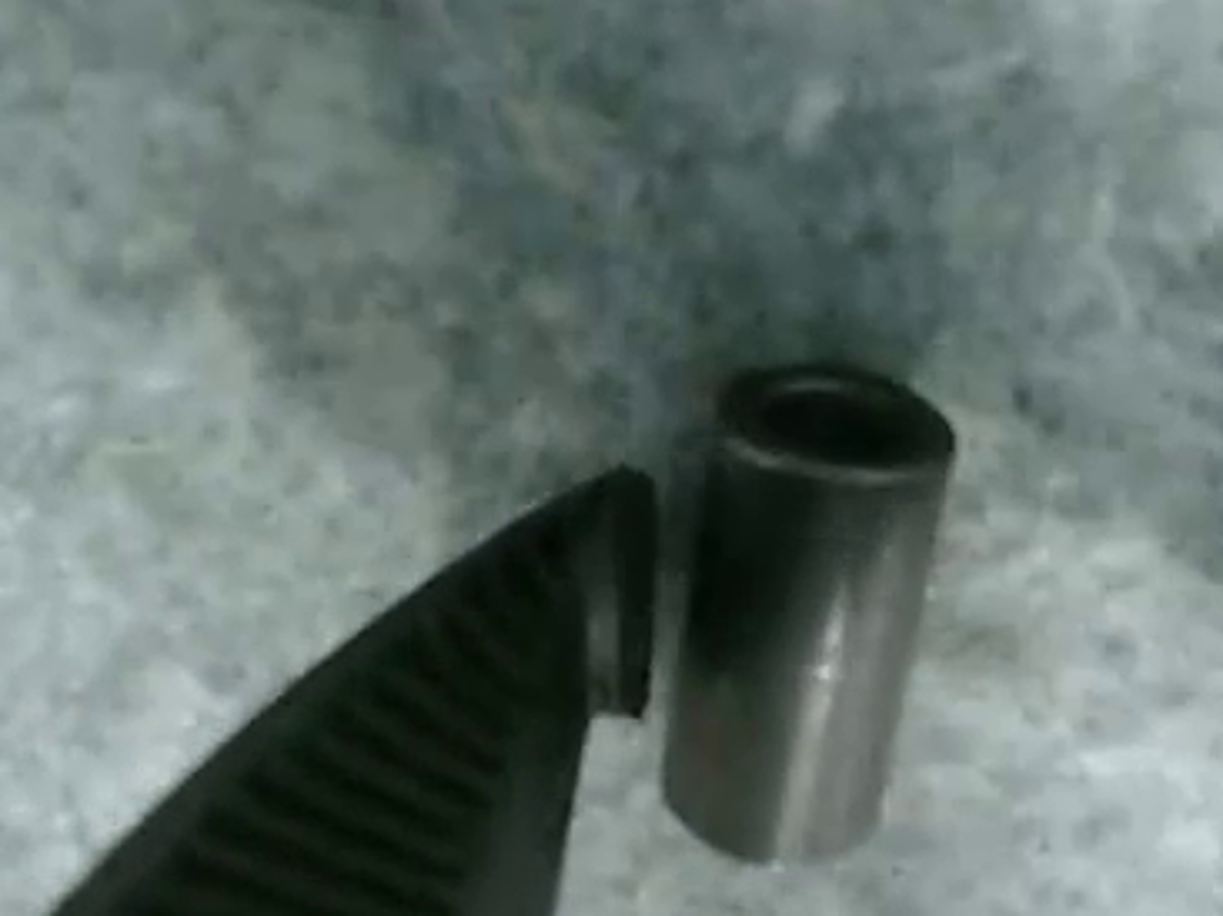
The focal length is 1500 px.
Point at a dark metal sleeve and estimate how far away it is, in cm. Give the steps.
Pixel: (806, 606)
Endpoints: (744, 856), (842, 364)
Apparent span = sqrt((842 - 744)^2 + (856 - 364)^2) = 502 px
Real span ≈ 4.0 cm
Distance = focal length * real span / apparent span = 1500 * 4.0 / 502 = 12.0 cm
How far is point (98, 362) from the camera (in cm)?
12.2
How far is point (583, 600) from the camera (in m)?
0.11
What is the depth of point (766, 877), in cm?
13.8
